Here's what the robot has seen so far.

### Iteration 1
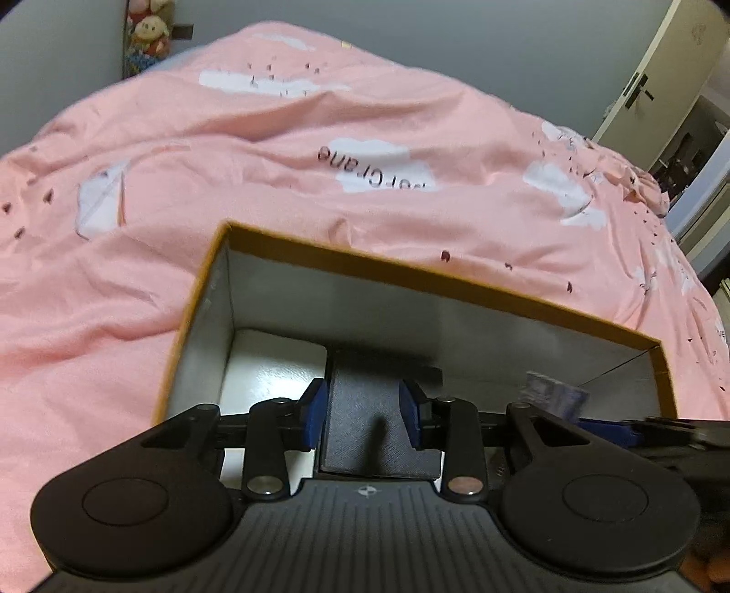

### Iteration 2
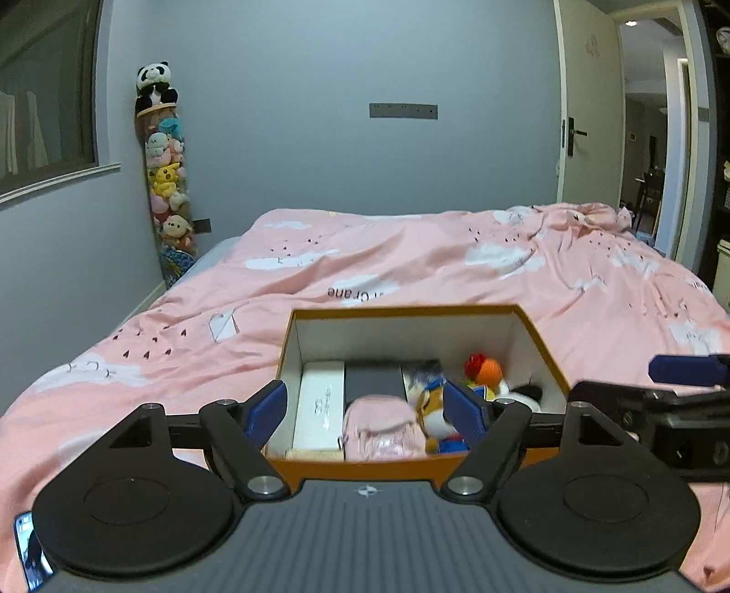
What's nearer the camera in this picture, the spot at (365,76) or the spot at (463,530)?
spot at (463,530)
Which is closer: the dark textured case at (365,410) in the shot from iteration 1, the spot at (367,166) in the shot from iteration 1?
dark textured case at (365,410) in the shot from iteration 1
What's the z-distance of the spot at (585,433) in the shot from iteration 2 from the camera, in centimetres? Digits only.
7.8
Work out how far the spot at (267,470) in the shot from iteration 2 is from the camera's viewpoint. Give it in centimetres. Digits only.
6.4
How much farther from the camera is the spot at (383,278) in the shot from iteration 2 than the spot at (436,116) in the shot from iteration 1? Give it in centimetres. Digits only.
28.2
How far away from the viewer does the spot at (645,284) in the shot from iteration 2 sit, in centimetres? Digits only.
62.7
